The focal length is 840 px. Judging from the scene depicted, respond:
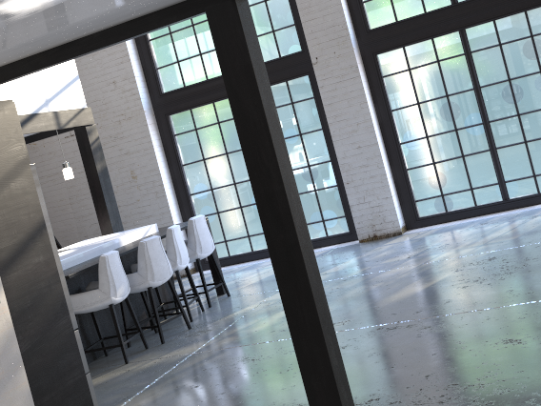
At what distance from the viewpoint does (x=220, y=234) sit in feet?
38.1

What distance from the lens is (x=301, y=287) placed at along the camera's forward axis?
12.8 ft

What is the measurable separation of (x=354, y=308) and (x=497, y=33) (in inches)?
174

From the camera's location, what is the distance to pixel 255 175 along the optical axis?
3.88 metres

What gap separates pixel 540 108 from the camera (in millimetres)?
9863

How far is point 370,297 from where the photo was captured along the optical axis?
7341mm

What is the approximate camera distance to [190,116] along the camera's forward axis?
11.5 m

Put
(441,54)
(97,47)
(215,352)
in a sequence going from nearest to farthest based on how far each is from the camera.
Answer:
(97,47)
(215,352)
(441,54)

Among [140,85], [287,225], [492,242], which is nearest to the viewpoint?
[287,225]

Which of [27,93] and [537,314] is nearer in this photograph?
[537,314]

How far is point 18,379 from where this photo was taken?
15.3 ft

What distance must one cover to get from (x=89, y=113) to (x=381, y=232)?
3811mm

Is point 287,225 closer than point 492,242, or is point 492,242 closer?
point 287,225

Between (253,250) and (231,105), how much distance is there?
7.68 metres

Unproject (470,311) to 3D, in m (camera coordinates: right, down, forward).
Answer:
(1.40, 0.76, 6.09)

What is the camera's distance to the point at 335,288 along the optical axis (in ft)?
26.7

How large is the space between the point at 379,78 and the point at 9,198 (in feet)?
20.7

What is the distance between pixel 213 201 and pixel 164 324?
4044mm

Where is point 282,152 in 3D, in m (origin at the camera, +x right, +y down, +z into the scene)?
(0.05, -0.24, 3.91)

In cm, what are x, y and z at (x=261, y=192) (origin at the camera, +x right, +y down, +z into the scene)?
(-4, -5, 388)

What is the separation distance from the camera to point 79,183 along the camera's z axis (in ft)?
39.1

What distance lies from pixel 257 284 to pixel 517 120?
359 cm
